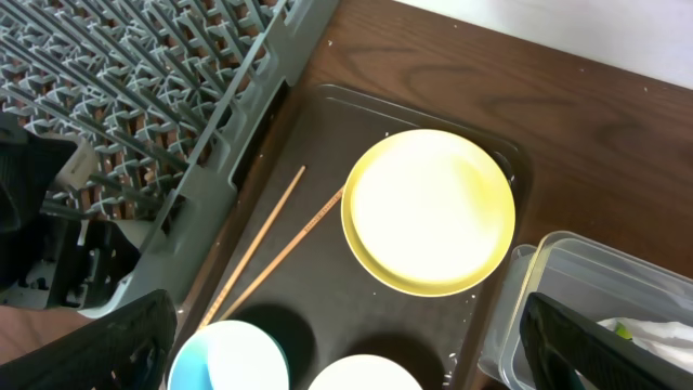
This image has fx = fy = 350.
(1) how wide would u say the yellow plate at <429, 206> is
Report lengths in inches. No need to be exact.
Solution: 7 in
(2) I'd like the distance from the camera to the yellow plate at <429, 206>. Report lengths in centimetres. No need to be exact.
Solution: 40 cm
